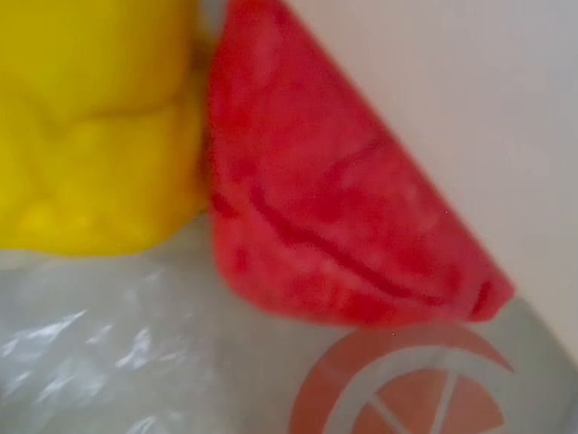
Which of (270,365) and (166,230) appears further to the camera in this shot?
(270,365)

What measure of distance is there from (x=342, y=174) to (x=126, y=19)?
1.46 inches

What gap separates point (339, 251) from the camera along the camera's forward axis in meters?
0.079

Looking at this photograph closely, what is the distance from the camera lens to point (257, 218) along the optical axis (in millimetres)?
83

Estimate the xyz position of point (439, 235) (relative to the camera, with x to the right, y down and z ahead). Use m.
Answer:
(0.024, 0.003, 0.078)

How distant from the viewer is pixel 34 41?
77 millimetres

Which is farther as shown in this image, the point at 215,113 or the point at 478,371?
the point at 478,371

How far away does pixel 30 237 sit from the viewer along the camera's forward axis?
0.086 metres

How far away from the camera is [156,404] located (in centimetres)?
13.5

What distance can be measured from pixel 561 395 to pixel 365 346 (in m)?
0.057

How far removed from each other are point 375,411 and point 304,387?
2.0 cm

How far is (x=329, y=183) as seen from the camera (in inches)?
3.13

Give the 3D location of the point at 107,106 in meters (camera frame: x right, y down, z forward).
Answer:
(-0.026, -0.014, 0.081)

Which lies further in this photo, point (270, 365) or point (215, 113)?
point (270, 365)

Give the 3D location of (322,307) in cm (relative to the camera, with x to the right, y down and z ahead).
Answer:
(0.6, 1.5, 8.5)

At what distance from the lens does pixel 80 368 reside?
0.449 feet

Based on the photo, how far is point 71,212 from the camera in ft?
0.273

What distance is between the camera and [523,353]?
5.12 inches

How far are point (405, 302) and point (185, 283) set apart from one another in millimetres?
72

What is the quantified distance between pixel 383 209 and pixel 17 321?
10.8cm
